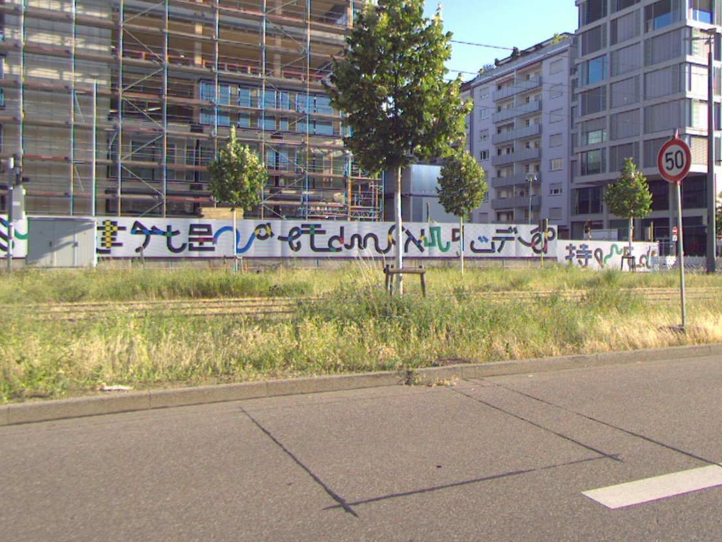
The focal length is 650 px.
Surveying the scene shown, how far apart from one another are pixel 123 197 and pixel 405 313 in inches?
1456

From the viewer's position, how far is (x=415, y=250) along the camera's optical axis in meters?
39.5

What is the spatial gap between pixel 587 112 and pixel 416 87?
61.9 metres

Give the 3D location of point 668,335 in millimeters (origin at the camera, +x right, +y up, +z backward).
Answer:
(4156, -836, -8506)

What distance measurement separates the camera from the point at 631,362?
24.2 feet

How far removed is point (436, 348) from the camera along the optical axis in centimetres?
761

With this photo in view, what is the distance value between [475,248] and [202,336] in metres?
34.4

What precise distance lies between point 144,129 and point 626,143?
145 ft

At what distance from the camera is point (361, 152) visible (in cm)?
1014

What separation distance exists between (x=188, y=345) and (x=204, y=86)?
38.2 meters

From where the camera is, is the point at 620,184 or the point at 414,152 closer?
the point at 414,152

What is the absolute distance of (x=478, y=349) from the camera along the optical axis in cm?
724

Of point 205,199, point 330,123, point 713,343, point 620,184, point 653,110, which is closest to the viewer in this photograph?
point 713,343

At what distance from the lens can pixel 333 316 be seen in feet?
29.3

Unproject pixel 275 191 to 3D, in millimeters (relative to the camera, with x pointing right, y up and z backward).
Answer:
(-5948, 5355, -45665)

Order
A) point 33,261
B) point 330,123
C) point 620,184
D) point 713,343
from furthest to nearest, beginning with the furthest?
point 330,123, point 620,184, point 33,261, point 713,343

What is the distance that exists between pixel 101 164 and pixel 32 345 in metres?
37.3

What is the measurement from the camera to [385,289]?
31.2ft

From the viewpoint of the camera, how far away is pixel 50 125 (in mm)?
40101

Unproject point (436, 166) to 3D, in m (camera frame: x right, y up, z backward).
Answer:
(3.31, 4.33, -27.58)

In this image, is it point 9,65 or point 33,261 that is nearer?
point 33,261

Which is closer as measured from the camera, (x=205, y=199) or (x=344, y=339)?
(x=344, y=339)

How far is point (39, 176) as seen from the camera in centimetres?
4002
